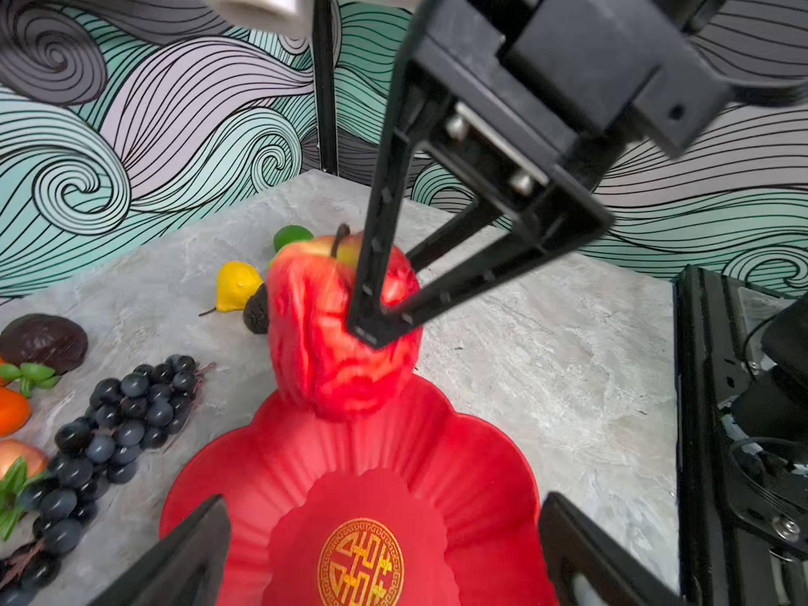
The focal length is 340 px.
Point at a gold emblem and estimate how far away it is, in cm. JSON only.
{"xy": [359, 561], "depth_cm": 24.1}
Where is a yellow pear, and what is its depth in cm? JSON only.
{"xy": [233, 286], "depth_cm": 39.5}
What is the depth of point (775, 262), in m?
0.49
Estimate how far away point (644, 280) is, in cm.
51.1
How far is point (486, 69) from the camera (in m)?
0.07
